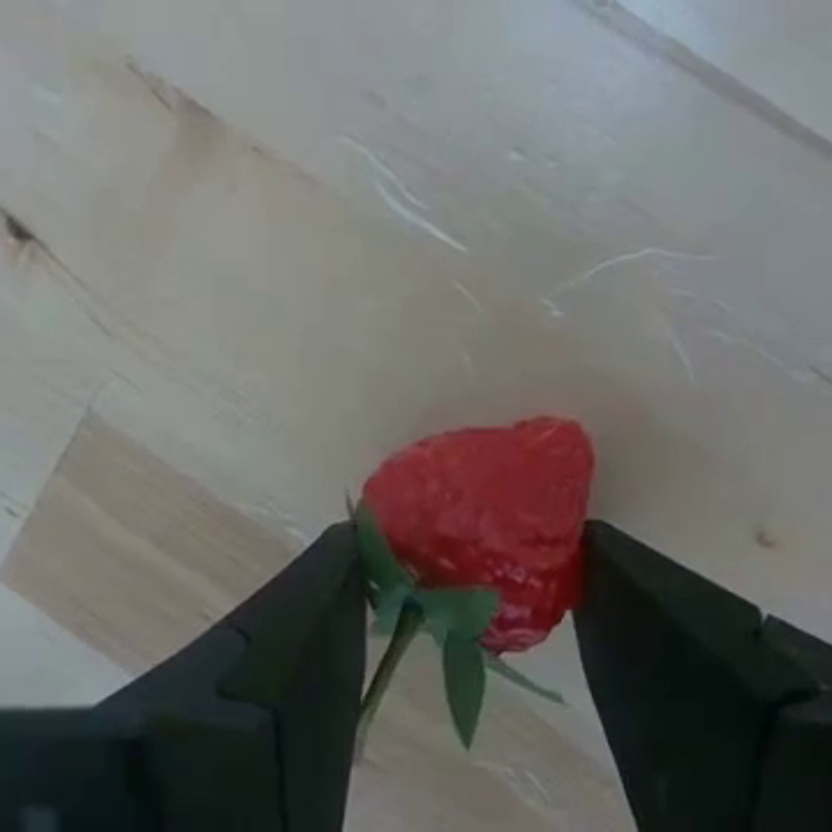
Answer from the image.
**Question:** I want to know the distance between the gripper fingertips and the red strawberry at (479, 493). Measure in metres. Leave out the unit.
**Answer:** 0.014

